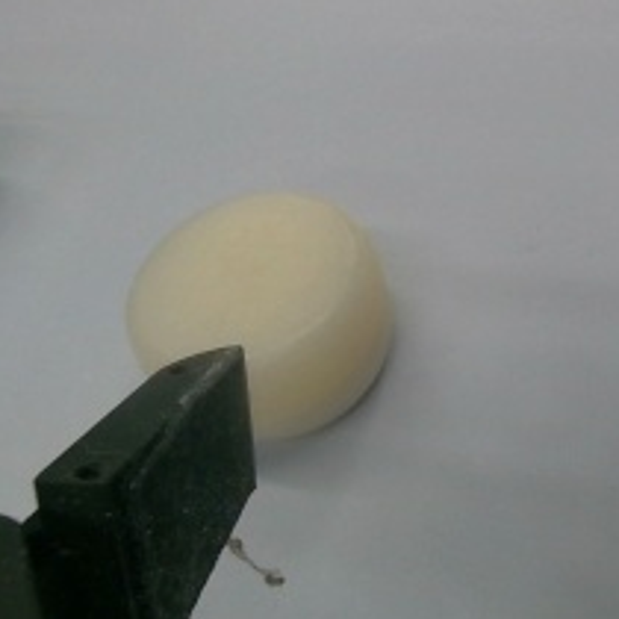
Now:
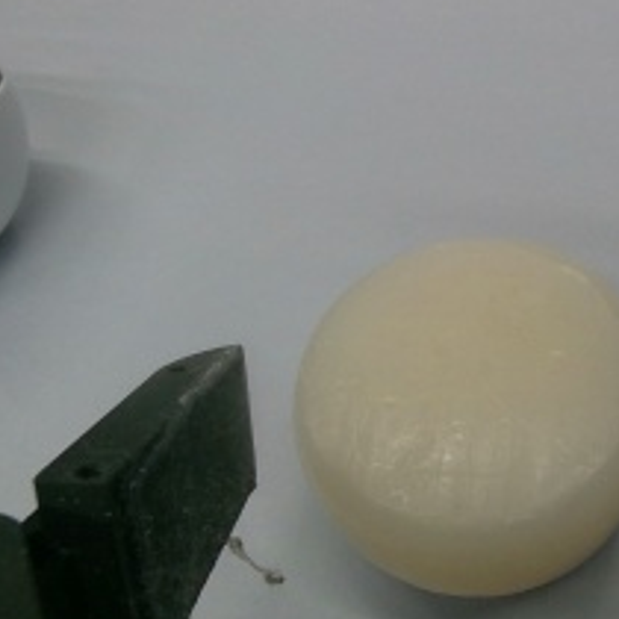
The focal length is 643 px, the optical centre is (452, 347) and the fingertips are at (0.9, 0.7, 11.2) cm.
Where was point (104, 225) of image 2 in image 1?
[15, 220]
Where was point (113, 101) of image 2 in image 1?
[29, 124]
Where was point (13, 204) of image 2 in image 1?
out of view
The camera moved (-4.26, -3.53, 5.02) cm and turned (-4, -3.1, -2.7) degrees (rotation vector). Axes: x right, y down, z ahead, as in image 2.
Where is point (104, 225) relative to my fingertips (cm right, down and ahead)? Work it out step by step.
Match in image 1: (15, 220)
Lens distortion: small
With the camera's turn undone = (15, 220) rotated by (4, 3.1, 2.7) degrees = (64, 158)
Disparity in y = 158 - 225 = -67 px
Pixels from centre = 158 - 347 = -189 px
Depth = (focal length × move down - pixels from centre × move ahead) / disparity = (643 × (-3.53) - (-189) × 5.02) / (-67) = (-2269.79 - (-948.78)) / (-67) = -1321.01 / (-67) = 19.7 cm
Right of the camera ≈ -10.8 cm
Down from the camera ≈ -3.8 cm
From the fingertips = (right, down, depth) - fingertips = (-10.8, -3.8, 19.7) - (0.9, 0.7, 11.2) = (-11.7, -4.5, 8.5) cm
Would closing now pinch that exact spot? no
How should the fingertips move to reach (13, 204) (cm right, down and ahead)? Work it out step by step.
Match in image 1: out of view, so can't triangulate
Depth by eye ≈ 18.7 cm
Right of the camera = (x - centre x) × depth / focal length = (13 - 452) × 18.7 / 643 = -12.8 cm
Down from the camera = (y - centre y) × depth / focal length = (204 - 347) × 18.7 / 643 = -4.2 cm
From the fingertips = (right, down, depth) - fingertips = (-12.8, -4.2, 18.7) - (0.9, 0.7, 11.2) = (-13.7, -4.9, 7.5) cm
Would closing now pinch that exact spot? no
